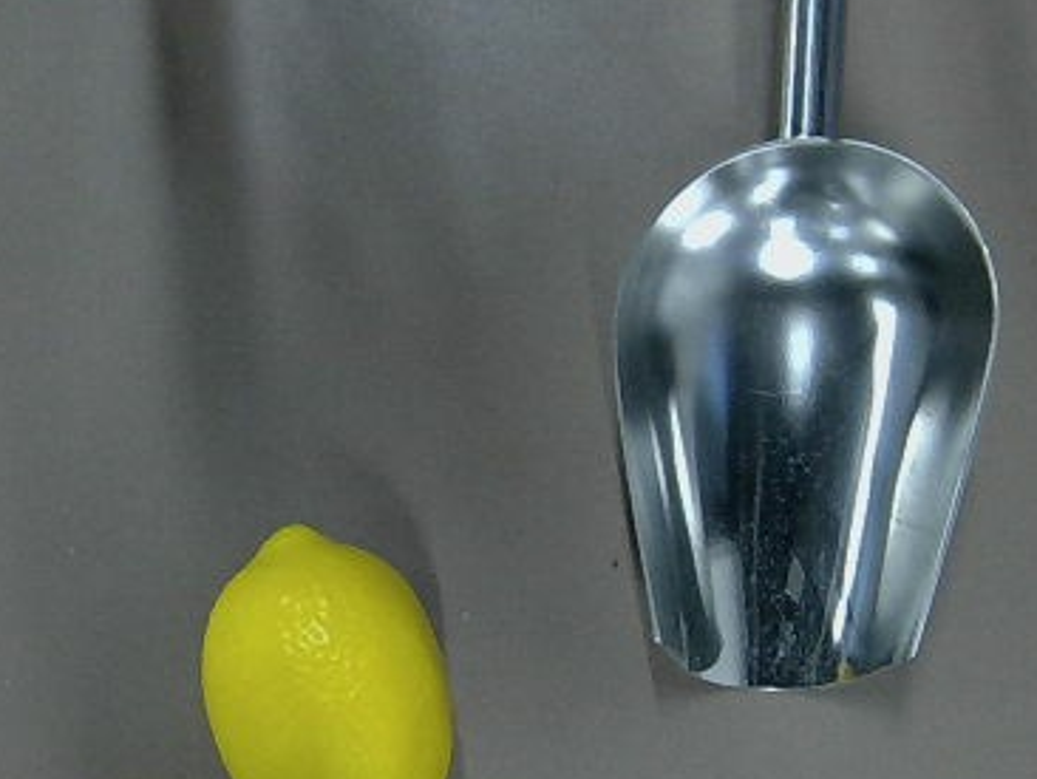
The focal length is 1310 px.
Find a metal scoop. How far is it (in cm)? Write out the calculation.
Location: (806, 397)
Edges: (627, 266), (990, 266)
Apparent span = 990 - 627 = 363 px
Actual span: about 9.1 cm
Depth = focal length * actual span / apparent span = 1310 * 9.1 / 363 = 32.8 cm
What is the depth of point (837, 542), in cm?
35.1
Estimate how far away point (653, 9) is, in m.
0.389
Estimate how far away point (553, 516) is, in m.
0.383
